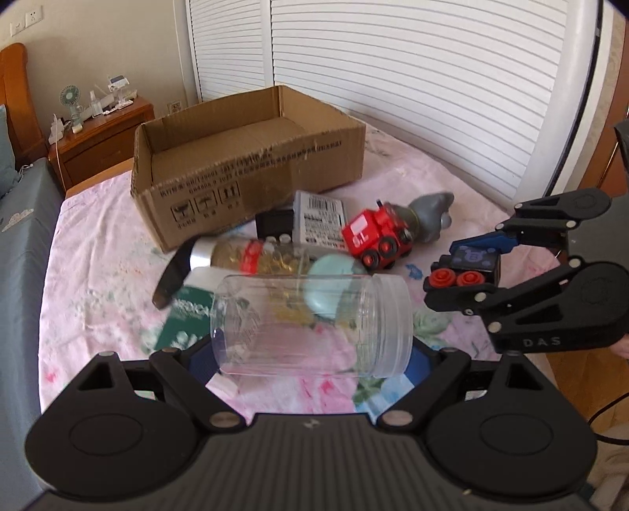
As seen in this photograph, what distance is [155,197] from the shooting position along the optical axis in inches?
8.89

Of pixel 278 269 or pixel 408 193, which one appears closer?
pixel 278 269

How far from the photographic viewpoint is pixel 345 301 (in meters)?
0.12

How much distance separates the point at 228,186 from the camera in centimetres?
26.0

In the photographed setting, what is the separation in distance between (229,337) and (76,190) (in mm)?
490

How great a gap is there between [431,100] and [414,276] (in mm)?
409

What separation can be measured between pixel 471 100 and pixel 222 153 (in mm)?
430

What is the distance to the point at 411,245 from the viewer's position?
0.23 meters

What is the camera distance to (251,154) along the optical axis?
250mm

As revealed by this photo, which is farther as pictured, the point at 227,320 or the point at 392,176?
the point at 392,176

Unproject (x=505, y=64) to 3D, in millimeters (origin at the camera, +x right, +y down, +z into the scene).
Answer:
(313, -321, 307)

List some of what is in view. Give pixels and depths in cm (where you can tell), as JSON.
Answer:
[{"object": "clear plastic jar", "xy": [311, 324]}, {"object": "green label", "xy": [189, 318], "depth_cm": 18.0}]

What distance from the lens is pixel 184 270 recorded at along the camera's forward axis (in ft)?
0.81

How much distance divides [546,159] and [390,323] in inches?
18.02

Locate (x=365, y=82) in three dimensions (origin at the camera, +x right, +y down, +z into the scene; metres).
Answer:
(0.121, -0.400, 0.549)

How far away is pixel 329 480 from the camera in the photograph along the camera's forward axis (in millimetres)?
42

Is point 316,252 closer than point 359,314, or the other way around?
point 359,314

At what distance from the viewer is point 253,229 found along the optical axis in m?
0.29
